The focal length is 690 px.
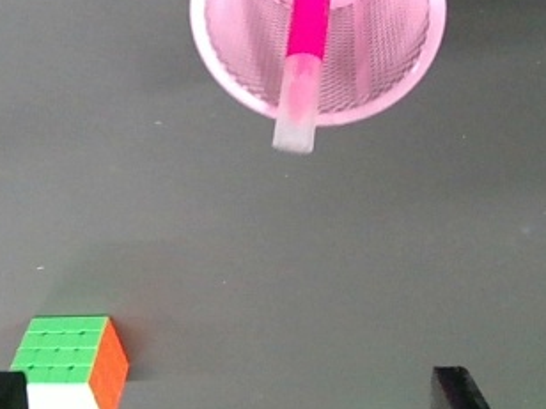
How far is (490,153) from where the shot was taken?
0.388 m

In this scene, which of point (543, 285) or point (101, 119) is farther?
point (543, 285)

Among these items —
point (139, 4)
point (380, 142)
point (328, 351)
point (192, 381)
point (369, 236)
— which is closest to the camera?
point (139, 4)

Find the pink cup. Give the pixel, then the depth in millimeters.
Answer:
[218, 59], 256 millimeters

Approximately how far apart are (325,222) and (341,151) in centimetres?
5.6

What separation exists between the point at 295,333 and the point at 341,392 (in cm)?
7.7

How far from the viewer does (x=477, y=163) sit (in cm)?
39.4

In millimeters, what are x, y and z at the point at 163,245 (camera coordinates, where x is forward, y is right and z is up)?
(456, -72, -26)

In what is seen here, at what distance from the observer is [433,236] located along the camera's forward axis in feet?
1.419

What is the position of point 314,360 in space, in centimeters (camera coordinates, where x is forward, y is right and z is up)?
(52.4, 3.1, -11.6)

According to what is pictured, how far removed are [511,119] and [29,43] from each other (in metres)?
0.264

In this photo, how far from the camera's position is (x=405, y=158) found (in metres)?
0.395

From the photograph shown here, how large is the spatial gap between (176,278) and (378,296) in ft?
0.454

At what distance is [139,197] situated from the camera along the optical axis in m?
0.429

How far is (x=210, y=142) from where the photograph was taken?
0.398 metres

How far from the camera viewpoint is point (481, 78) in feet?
1.173

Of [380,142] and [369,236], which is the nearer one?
[380,142]

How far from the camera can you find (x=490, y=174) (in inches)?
15.66
